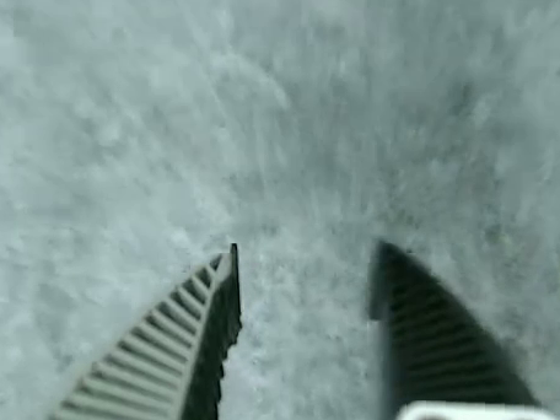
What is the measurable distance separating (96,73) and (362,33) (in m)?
0.085

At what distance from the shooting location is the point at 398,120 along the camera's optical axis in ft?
0.576

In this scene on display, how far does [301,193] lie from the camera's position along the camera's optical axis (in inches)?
7.04

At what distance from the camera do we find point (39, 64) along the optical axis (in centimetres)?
17.7

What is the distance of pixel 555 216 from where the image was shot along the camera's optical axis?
6.99 inches

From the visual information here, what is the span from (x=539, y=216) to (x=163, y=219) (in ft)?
0.400

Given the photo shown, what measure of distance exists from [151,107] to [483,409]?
135mm

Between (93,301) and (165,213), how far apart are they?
0.037 m

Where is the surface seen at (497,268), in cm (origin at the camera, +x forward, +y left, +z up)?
(18.0, -7.1, -1.9)

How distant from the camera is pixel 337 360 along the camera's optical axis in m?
0.184

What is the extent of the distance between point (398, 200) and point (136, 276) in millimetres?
88

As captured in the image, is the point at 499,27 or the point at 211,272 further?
the point at 499,27

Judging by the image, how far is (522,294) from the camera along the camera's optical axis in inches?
7.11

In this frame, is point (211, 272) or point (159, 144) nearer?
point (211, 272)

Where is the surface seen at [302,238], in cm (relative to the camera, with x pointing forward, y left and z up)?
(18.0, -0.7, -0.9)

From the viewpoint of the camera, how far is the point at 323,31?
0.569ft

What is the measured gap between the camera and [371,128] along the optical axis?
17.6 centimetres

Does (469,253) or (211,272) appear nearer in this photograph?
(211,272)

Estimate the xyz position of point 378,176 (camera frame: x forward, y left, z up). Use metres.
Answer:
(0.178, -0.032, 0.011)

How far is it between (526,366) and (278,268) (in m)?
0.088

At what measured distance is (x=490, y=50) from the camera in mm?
172
